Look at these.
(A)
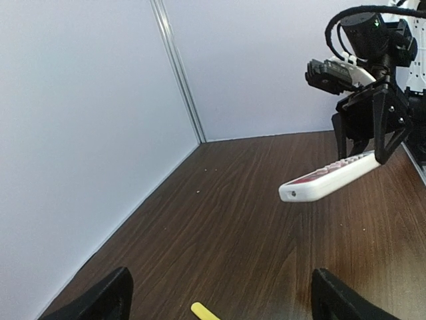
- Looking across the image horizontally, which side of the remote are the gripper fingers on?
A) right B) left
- B) left
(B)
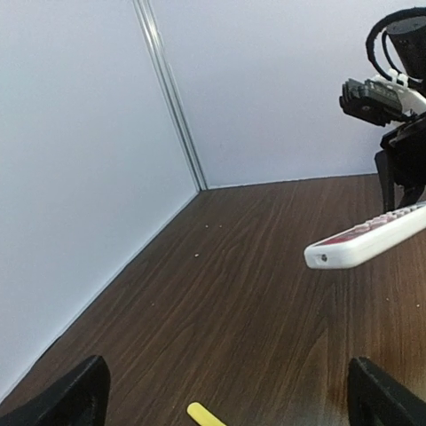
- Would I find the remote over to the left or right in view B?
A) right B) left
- A) right
